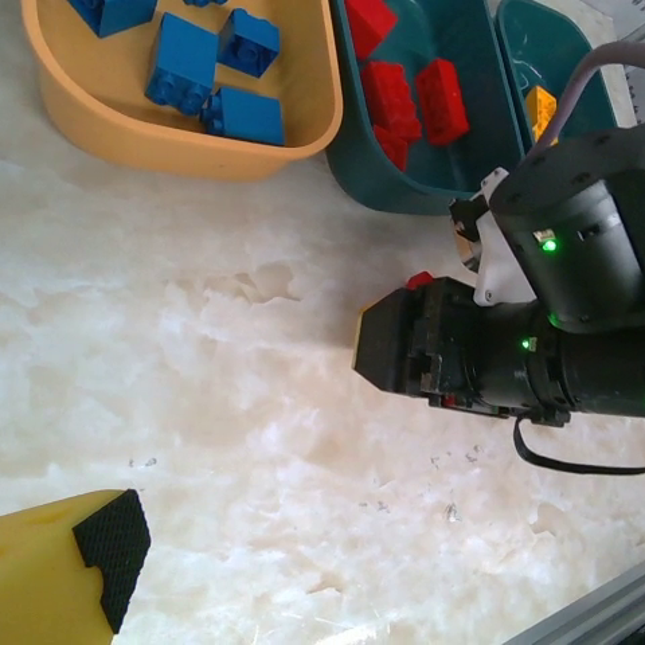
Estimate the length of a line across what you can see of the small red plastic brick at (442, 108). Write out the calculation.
Real size ≈ 6.9 cm
Endpoints: (432, 63), (451, 143)
Apparent size = √((451 − 432)² + (143 − 63)²) = 82 px
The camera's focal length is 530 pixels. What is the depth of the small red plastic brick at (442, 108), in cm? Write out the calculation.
Depth = focal length × real size ÷ apparent size = 530 × 6.9 ÷ 82 = 44.6 cm
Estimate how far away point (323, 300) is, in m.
0.366
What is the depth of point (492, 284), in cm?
28.9
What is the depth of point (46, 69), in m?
0.229
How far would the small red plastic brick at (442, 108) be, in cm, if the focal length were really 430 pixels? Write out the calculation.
Depth = focal length × real size ÷ apparent size = 430 × 6.9 ÷ 82 = 36.2 cm
